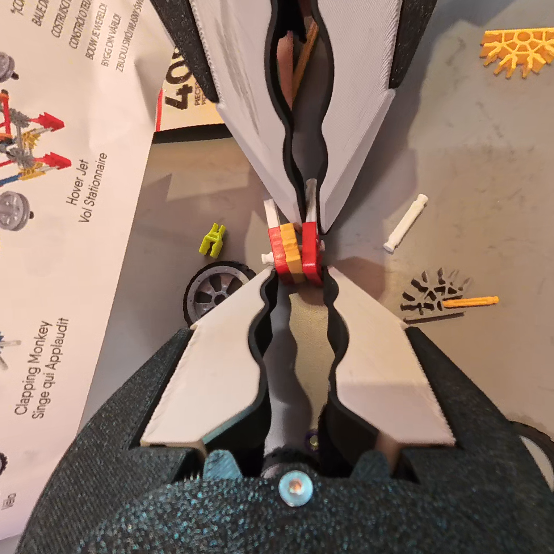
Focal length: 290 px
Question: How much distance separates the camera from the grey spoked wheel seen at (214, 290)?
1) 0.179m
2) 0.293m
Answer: 1) 0.179m

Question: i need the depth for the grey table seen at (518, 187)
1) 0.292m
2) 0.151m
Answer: 2) 0.151m

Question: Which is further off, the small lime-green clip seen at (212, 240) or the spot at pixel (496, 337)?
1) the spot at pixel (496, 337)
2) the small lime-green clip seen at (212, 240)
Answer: 2) the small lime-green clip seen at (212, 240)

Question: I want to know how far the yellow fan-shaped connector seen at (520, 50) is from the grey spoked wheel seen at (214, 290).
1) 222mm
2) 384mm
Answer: 1) 222mm

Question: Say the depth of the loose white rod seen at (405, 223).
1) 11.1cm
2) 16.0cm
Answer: 2) 16.0cm

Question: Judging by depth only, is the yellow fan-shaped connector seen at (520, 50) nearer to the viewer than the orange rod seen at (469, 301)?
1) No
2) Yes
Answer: 1) No

